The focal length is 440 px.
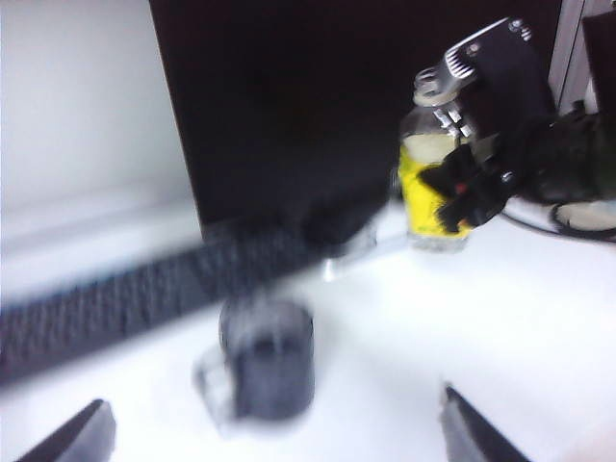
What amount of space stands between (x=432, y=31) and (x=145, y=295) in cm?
44.3

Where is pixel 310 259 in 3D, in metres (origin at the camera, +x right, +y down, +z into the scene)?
(-0.007, 0.034, 0.548)

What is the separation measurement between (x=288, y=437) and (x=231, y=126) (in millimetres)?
300

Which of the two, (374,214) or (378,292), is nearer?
(378,292)

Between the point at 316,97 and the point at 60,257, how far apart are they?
0.355m

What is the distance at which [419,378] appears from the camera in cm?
41.6

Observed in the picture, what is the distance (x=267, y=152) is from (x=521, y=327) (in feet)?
1.093

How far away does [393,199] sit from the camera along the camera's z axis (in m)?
0.681

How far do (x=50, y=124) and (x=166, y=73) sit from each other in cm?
16.8

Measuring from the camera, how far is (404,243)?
601 mm

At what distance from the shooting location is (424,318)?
486mm

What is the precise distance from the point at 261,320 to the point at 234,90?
8.80 inches

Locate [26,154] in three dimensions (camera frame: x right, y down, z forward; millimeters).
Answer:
(-311, -83, 471)

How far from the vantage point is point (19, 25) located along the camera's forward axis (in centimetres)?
41.8

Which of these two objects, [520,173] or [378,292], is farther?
[378,292]

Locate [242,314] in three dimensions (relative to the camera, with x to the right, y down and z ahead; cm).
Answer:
(-6.6, 7.3, 38.6)

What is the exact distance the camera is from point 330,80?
469 millimetres

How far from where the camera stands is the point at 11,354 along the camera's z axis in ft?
1.415

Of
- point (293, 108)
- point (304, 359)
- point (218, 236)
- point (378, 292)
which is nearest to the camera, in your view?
point (304, 359)

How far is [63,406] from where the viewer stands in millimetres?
404

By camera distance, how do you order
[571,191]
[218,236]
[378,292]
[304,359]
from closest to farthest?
1. [571,191]
2. [304,359]
3. [378,292]
4. [218,236]

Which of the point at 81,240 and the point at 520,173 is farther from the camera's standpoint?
the point at 81,240

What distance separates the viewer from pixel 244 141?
0.465 meters
